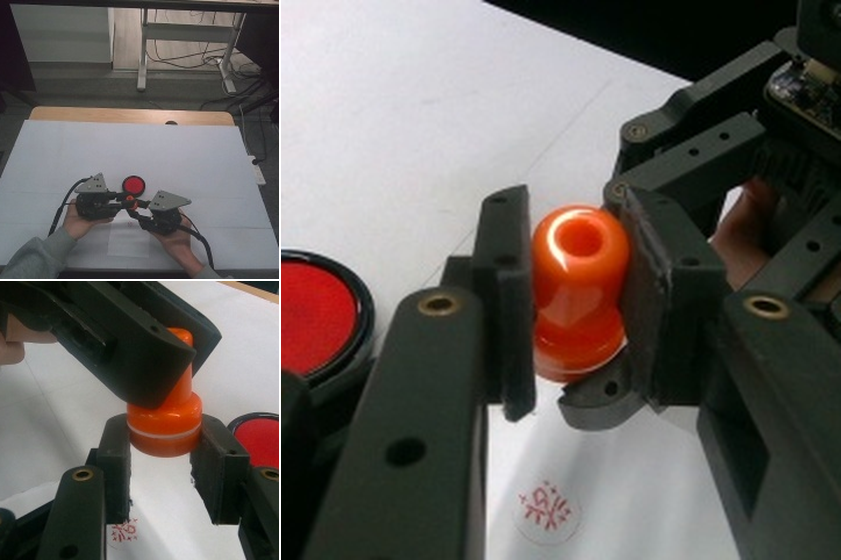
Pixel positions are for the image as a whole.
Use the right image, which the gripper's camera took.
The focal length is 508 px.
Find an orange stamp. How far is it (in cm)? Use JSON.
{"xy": [578, 290], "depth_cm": 9.8}
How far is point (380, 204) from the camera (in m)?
0.254
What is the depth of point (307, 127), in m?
0.284
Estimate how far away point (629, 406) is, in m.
0.118
